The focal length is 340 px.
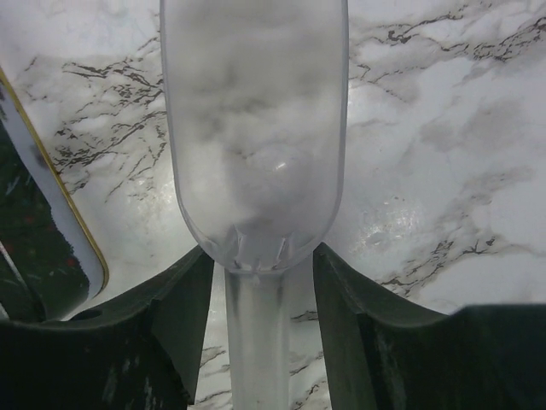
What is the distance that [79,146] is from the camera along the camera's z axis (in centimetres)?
15.7

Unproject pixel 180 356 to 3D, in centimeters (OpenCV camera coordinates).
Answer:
(-2.8, 4.4, 9.8)

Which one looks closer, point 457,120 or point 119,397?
point 119,397

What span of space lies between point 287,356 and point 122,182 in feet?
0.387

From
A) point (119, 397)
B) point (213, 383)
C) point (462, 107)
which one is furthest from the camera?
point (213, 383)

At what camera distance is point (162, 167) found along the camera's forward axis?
157 mm

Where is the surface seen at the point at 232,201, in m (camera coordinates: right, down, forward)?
(-0.020, -0.003, 0.153)

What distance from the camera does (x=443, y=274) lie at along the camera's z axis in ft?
0.512

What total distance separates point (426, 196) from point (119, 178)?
14.4cm

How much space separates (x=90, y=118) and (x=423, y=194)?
158mm

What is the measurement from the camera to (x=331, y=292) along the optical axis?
0.334ft

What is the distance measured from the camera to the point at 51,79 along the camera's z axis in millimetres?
153

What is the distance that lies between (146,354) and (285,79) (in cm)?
12.0

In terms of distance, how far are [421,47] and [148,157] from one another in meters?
0.130

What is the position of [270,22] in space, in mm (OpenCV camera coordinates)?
(-2, -80, 143)

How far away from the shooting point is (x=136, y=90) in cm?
15.2

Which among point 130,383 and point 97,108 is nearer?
point 130,383

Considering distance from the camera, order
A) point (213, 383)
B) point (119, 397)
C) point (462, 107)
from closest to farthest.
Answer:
point (119, 397), point (462, 107), point (213, 383)

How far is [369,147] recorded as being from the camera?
0.149m

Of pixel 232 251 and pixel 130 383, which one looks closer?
pixel 130 383

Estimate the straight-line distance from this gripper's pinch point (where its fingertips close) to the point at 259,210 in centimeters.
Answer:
1.8

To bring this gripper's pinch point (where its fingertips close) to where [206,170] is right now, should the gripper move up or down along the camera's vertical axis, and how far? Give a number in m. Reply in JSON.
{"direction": "up", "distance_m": 0.036}

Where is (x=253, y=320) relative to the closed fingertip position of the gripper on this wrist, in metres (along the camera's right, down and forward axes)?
(-0.004, 0.031, 0.000)

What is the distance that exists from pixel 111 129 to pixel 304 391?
161mm

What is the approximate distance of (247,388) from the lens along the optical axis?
160 mm

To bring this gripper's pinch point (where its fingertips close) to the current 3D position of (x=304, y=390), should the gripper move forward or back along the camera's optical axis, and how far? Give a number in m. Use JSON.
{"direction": "forward", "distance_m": 0.021}

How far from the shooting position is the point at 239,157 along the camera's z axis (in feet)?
0.500
